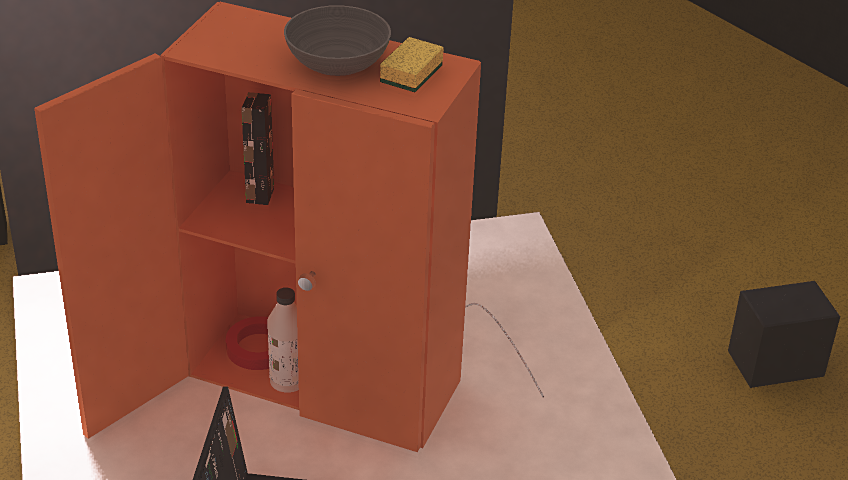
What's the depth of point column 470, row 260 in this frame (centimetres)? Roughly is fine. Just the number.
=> 284
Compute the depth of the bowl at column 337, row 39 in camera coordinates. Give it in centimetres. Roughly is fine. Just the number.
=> 220
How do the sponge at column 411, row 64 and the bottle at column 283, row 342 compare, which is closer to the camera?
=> sponge
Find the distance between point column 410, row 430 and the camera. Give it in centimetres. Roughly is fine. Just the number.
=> 240
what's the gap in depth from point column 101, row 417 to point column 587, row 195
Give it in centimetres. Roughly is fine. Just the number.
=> 198
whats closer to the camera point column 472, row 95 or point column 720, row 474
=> point column 472, row 95
